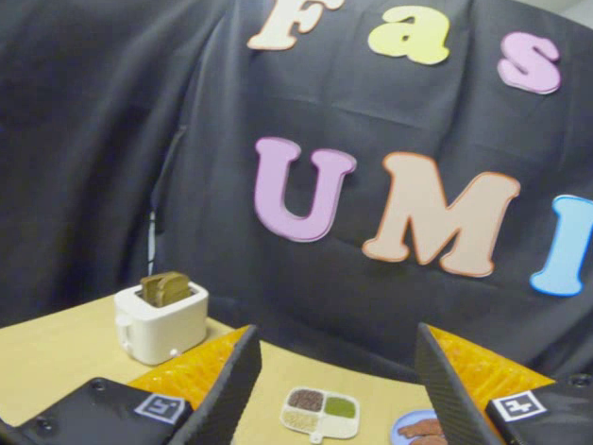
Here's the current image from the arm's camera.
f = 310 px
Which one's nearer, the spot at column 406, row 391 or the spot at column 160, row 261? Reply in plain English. Of the spot at column 406, row 391 and the spot at column 160, row 261, nearest the camera position is the spot at column 406, row 391.
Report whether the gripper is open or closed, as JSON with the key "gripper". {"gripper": "open"}
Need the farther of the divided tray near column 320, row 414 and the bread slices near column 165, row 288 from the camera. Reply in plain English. In this photo, of the divided tray near column 320, row 414 and the bread slices near column 165, row 288, the more distant one is the bread slices.
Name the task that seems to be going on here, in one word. Cooking
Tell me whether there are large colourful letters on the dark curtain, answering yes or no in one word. Yes
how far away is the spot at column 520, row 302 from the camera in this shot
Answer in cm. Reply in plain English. The camera sees the spot at column 520, row 302 at a depth of 63.5 centimeters.
